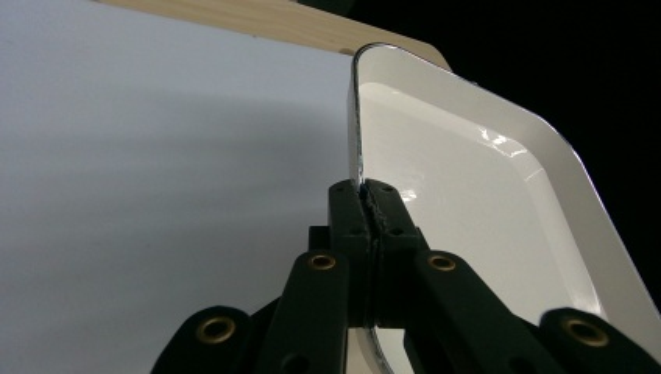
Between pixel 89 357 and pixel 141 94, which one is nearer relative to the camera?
pixel 89 357

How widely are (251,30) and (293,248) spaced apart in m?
0.218

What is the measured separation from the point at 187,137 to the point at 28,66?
3.30 inches

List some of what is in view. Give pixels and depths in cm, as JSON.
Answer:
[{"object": "dish", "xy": [468, 194], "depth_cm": 16.7}]

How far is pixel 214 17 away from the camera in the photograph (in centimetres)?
29.3

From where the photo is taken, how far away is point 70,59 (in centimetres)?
19.1

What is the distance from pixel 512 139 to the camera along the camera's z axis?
0.650ft

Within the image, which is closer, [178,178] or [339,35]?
[178,178]

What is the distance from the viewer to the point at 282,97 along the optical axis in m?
0.274

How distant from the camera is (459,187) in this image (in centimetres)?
16.6

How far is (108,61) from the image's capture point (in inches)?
7.99

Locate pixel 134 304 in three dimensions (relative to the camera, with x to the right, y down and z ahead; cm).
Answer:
(-9.0, 5.4, 15.5)

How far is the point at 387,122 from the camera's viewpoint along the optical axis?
0.554 feet

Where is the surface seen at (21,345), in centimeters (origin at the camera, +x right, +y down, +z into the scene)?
(-11.9, 6.1, 12.9)

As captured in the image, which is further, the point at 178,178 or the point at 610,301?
the point at 178,178

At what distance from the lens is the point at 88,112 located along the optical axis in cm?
18.3

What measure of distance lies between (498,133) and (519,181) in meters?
0.032

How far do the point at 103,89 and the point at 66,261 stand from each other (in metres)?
0.101
